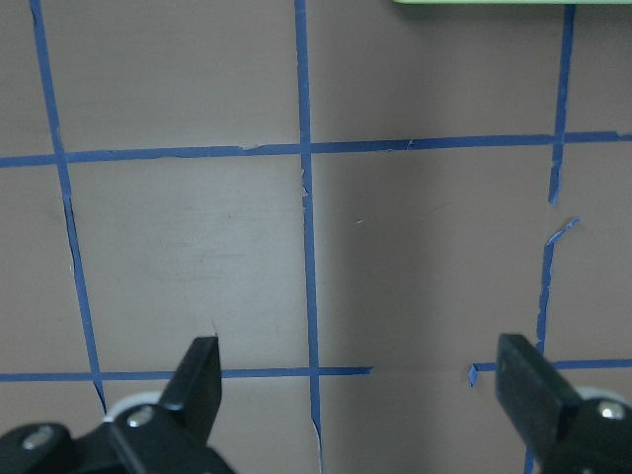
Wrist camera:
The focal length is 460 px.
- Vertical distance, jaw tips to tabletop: 301 mm
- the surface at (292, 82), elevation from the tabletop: 0 mm
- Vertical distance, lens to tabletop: 446 mm
